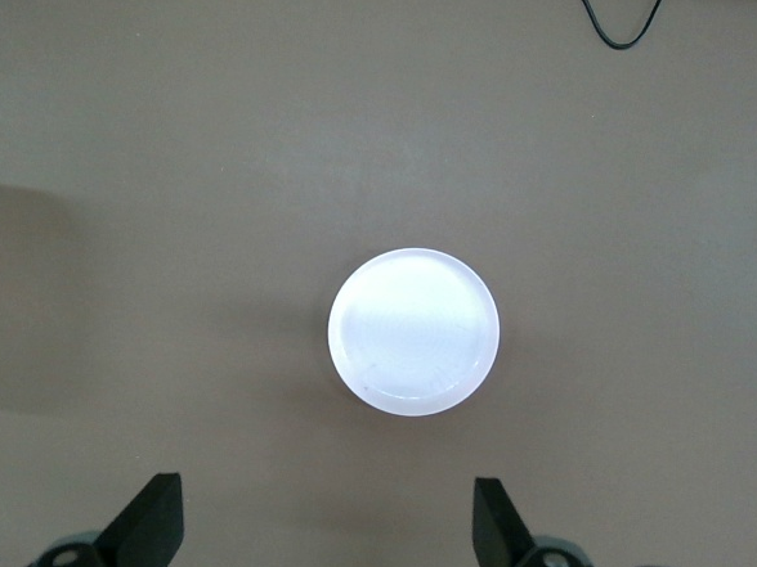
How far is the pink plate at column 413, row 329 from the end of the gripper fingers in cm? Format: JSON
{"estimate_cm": 38.9}

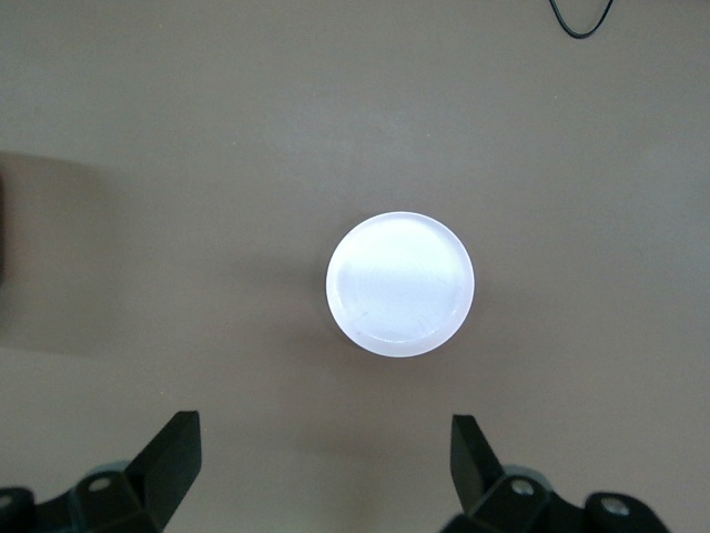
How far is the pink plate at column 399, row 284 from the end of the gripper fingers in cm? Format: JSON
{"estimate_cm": 38.8}

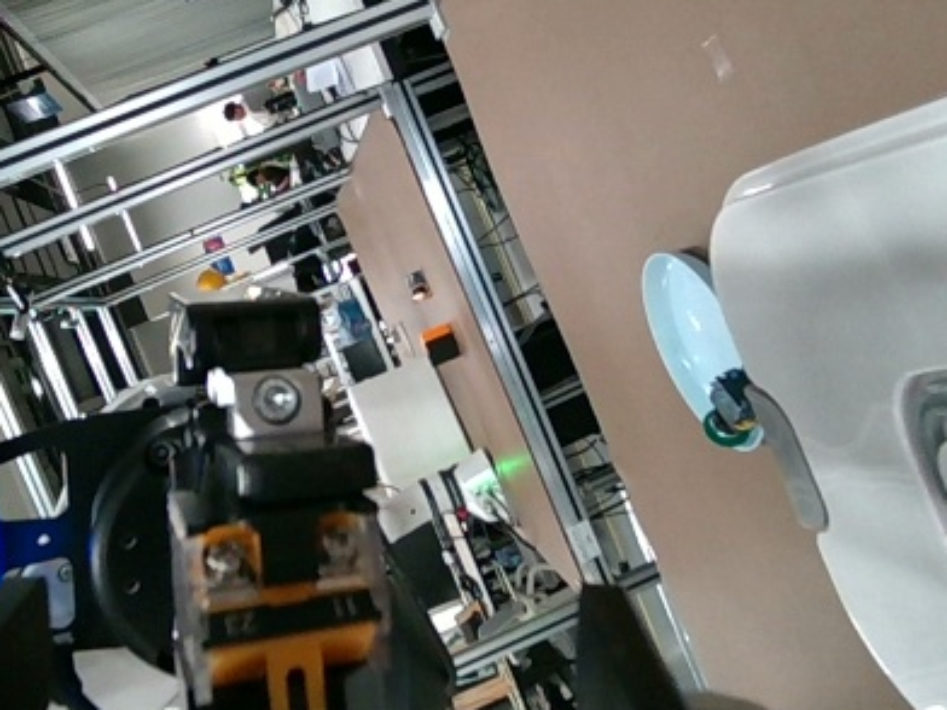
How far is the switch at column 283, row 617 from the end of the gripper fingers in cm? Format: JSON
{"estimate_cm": 0.8}

